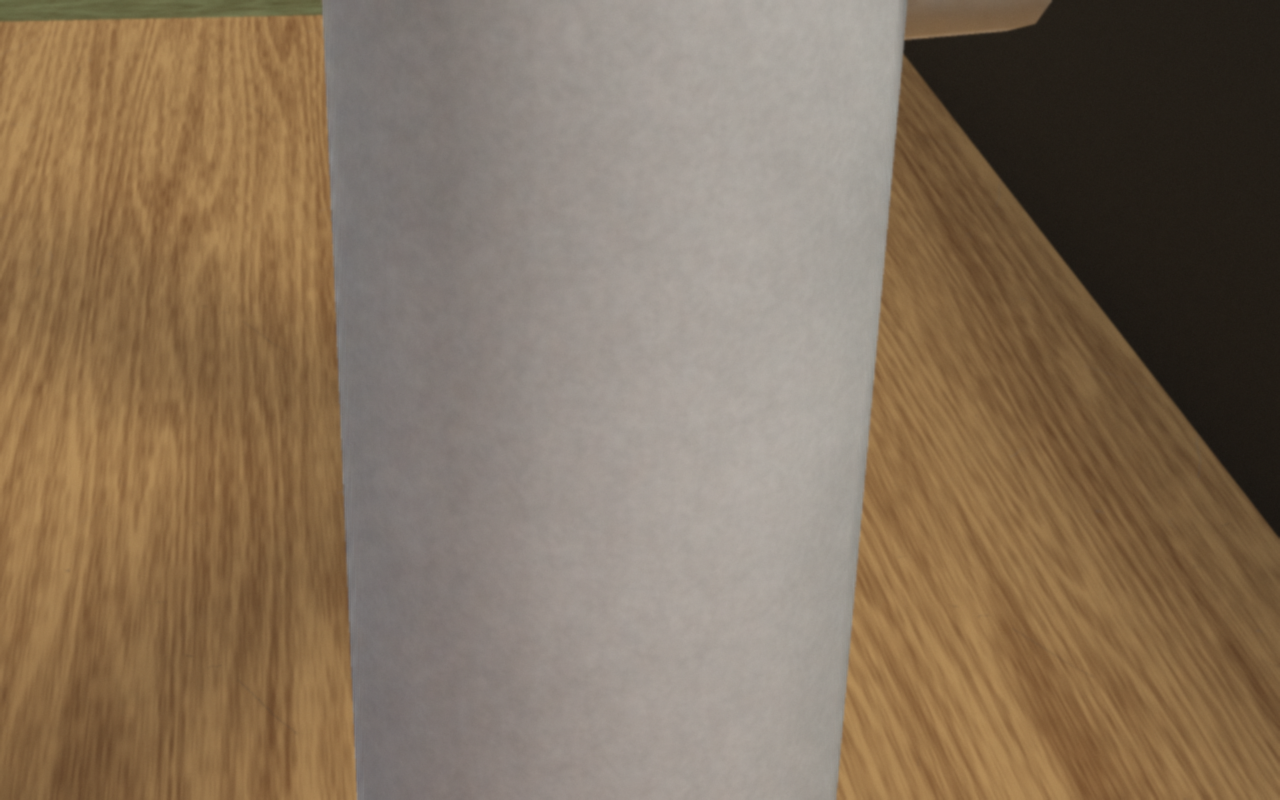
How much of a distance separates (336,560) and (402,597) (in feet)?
1.743

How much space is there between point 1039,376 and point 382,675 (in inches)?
26.55

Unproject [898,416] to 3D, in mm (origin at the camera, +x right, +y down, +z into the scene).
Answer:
(99, 6, 816)

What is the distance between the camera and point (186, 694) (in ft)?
2.128

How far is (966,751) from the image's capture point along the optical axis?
2.086 ft

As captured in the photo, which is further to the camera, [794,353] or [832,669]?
[832,669]

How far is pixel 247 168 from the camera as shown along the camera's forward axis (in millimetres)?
1009

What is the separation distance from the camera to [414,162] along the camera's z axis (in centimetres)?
16.9

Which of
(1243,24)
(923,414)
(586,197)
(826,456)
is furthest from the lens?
(923,414)

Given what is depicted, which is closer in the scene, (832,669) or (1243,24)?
(832,669)

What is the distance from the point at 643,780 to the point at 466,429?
0.038 meters

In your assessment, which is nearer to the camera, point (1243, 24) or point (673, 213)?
point (673, 213)

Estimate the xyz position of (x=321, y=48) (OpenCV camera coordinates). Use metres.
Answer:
(-0.173, -0.190, 1.158)

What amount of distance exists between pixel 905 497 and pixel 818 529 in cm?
57.8

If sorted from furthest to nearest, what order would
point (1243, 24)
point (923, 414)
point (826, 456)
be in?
point (923, 414), point (1243, 24), point (826, 456)

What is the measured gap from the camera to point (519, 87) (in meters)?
0.162

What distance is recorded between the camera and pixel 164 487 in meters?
0.754

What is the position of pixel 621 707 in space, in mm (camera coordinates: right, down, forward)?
(-2, 27, 189)

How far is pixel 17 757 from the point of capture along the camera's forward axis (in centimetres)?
62.0

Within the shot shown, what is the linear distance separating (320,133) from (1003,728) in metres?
0.536

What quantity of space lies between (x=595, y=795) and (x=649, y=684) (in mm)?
13

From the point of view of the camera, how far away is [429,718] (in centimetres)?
19.5

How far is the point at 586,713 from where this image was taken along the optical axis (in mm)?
189
